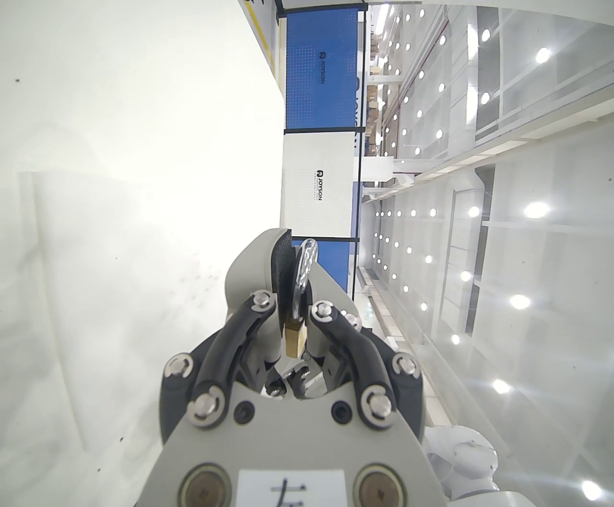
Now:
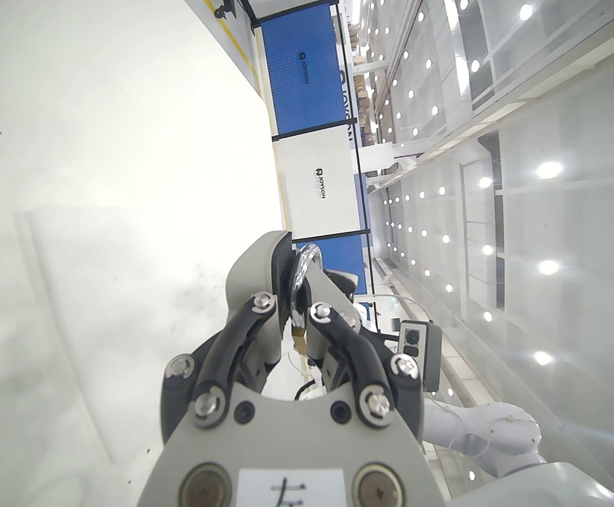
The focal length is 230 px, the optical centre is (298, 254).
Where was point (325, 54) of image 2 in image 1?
[345, 58]
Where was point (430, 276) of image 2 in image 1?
[408, 292]
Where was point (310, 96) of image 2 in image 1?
[323, 96]
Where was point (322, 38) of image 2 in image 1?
[344, 41]
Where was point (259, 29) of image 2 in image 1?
[284, 19]
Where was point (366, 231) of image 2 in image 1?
[356, 239]
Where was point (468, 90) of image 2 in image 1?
[474, 121]
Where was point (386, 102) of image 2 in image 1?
[395, 116]
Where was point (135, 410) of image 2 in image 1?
[114, 396]
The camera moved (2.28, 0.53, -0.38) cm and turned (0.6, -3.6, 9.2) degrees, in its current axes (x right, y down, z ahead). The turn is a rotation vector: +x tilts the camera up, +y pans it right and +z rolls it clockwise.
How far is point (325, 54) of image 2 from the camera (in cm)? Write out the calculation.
In image 1: (345, 58)
Lens distortion: too large to triangulate
Estimated depth ≈ 274.3 cm
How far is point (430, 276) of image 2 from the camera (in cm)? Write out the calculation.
In image 1: (408, 292)
Lens distortion: small
Corrected for the turn = (408, 292) rotated by (-0.6, 3.6, -9.2) degrees = (432, 276)
Disparity in x = 432 - 430 = 2 px, too small to triangulate
Estimated depth ≈ 770.8 cm
